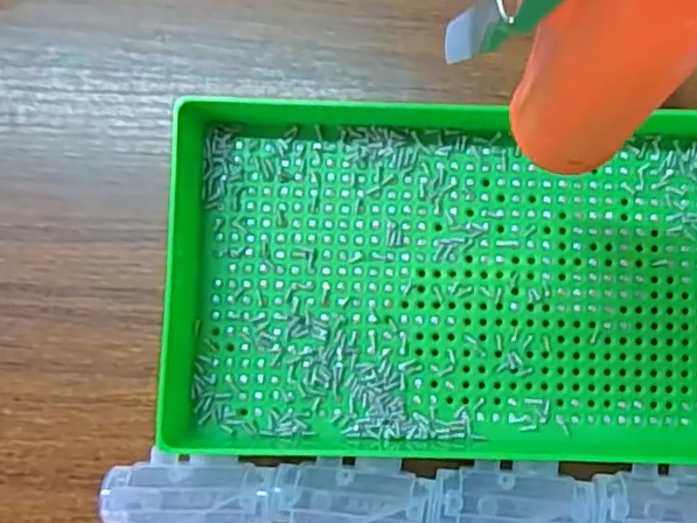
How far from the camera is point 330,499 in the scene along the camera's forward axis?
311 millimetres

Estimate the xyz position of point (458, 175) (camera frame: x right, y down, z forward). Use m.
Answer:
(0.051, -0.039, 0.328)

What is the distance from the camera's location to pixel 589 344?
314 millimetres

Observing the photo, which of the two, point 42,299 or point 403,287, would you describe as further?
point 42,299

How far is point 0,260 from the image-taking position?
1.197 feet

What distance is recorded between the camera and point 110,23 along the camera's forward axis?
36.7cm

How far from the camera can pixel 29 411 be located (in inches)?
14.12

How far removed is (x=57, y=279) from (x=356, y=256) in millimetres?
137

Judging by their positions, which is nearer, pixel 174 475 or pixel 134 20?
pixel 174 475

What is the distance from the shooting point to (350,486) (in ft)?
1.038

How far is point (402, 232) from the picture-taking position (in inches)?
13.00

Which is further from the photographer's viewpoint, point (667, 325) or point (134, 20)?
point (134, 20)

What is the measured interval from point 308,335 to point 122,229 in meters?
0.101

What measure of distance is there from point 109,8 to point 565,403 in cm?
28.0

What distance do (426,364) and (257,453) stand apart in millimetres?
83

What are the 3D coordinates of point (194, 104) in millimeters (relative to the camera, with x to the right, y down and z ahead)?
(-63, -67, 328)

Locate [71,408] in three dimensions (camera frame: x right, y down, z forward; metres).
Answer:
(-0.123, 0.067, 0.355)

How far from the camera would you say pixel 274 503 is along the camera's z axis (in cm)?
31.5

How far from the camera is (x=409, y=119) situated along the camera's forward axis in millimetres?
332

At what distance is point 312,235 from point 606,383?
0.486 ft

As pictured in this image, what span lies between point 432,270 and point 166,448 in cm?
13.3
